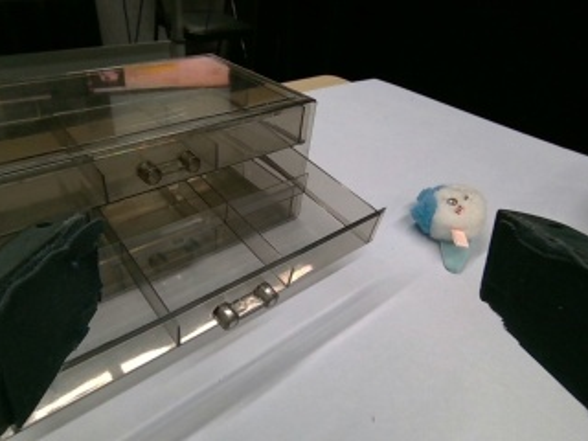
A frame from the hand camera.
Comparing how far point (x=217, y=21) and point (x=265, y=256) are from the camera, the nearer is point (x=265, y=256).
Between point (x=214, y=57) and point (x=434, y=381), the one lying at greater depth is point (x=214, y=57).
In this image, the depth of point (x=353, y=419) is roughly 20.6 cm.
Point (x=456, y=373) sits 23.8 cm from the camera.
